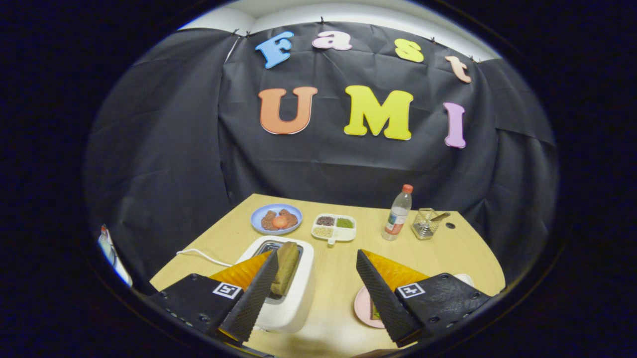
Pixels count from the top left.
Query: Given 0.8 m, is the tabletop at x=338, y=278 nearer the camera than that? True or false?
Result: True
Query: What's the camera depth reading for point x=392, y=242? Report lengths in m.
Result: 0.503 m
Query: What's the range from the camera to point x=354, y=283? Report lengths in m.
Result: 0.333 m
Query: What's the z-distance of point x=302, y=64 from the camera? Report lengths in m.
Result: 0.643 m
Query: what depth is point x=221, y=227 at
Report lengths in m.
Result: 0.483 m
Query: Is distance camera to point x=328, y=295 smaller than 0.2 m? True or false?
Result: False
